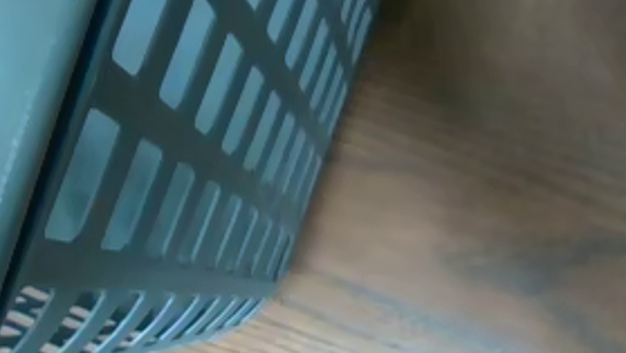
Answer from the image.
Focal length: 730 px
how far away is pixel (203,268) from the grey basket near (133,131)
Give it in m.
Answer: 0.084
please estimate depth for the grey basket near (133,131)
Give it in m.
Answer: 0.154
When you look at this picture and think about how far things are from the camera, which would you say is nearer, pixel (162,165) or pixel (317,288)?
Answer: pixel (162,165)
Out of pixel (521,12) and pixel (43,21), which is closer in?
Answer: pixel (43,21)
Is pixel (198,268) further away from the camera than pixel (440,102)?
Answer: No.
